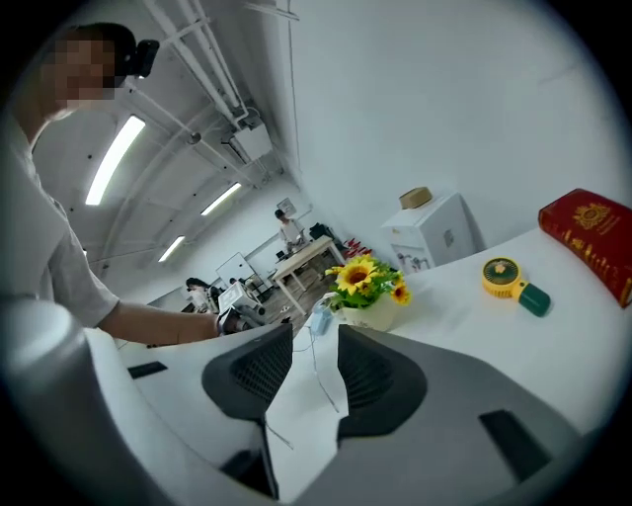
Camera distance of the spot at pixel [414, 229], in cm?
49.6 cm
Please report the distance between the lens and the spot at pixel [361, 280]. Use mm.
290 mm
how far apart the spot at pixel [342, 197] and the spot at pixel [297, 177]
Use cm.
238.0 cm
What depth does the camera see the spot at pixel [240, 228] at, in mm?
4846 mm
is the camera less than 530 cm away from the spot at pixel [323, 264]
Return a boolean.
true
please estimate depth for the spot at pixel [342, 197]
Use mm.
1917 mm
